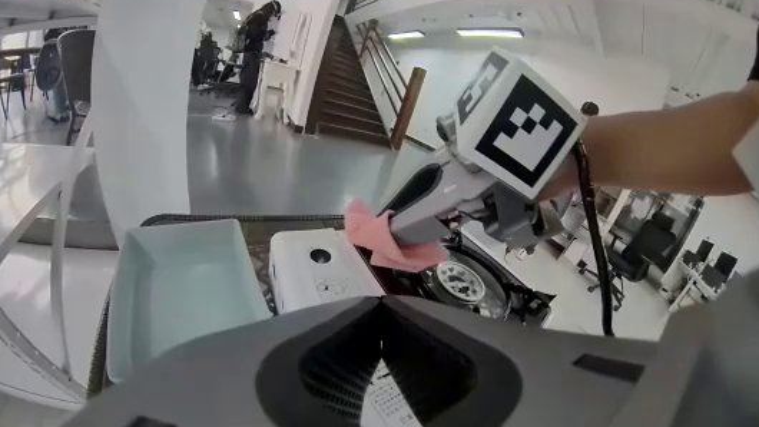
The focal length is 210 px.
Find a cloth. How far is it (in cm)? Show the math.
Location: (370, 234)
Edges: (344, 216), (429, 267)
Apparent size = √((429 − 344)² + (267 − 216)²) = 99 px
Real size ≈ 10.0 cm
Distance from the camera = focal length × real size / apparent size = 210 × 10.0 / 99 = 21.2 cm
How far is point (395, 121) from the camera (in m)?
3.191
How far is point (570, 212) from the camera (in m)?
2.156
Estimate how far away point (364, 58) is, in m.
4.101
